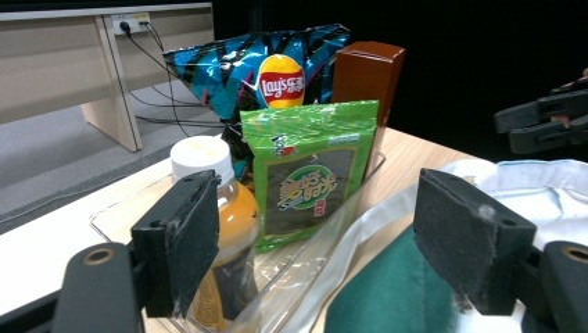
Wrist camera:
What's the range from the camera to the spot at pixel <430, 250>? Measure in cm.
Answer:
9.1
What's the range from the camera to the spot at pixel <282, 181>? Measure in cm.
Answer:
26.0
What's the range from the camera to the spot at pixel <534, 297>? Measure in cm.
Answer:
6.2
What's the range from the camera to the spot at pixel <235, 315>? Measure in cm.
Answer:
19.7
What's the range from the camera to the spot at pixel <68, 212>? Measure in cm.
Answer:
34.8
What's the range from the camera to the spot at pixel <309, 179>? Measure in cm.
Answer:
27.1
